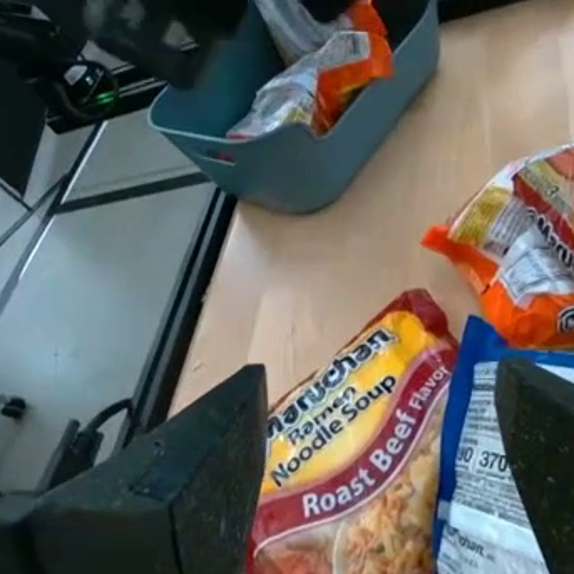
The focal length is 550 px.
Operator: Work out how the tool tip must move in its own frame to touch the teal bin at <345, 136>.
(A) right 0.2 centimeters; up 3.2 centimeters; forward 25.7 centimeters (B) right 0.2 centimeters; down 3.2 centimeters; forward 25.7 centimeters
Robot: A
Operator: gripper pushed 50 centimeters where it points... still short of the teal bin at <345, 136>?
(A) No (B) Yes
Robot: A
